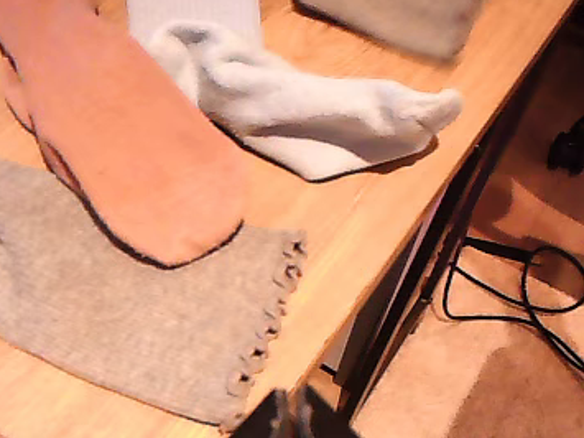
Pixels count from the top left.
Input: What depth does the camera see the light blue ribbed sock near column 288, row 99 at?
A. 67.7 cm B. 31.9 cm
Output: B
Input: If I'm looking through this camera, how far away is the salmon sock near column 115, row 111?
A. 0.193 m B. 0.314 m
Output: B
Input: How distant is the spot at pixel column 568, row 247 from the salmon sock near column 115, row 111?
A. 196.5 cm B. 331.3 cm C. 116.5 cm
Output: C
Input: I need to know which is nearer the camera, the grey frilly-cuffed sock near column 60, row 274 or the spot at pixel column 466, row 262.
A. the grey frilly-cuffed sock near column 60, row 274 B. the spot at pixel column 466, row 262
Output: A
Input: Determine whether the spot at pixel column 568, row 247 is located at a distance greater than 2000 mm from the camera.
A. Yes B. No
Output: B
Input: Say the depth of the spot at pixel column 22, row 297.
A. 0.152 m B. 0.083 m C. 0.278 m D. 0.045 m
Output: C
